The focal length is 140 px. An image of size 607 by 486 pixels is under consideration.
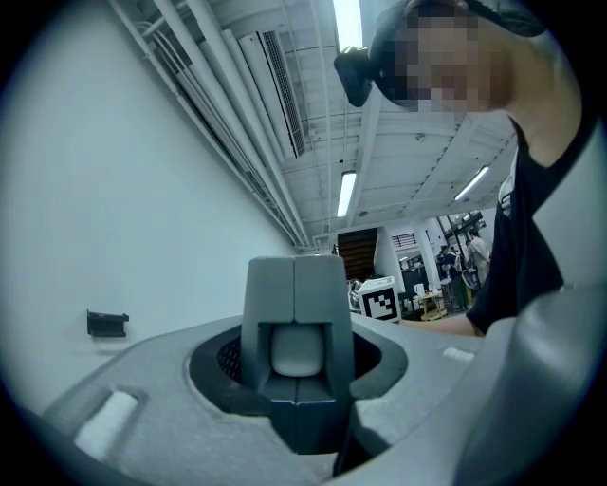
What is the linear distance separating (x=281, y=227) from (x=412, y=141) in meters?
2.895

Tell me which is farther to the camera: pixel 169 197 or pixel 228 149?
pixel 228 149

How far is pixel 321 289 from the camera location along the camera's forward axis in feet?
0.240

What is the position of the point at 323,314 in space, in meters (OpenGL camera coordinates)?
(0.013, -0.038, -0.068)

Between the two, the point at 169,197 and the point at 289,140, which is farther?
the point at 289,140

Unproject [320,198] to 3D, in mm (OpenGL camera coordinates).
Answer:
(409, 842, -2770)

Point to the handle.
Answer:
(293, 313)

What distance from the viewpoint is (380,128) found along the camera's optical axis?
4.629 feet

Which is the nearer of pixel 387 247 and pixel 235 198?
pixel 235 198

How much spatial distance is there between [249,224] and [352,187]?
60.93 inches

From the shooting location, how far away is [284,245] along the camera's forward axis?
3.203 m

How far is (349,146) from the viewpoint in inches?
66.49

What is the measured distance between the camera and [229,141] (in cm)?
120.5

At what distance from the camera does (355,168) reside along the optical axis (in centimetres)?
205.6

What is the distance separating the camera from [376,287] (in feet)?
0.683

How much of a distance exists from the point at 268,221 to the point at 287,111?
5.710 ft

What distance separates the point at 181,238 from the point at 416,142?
9.976 ft

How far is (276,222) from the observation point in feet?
9.555
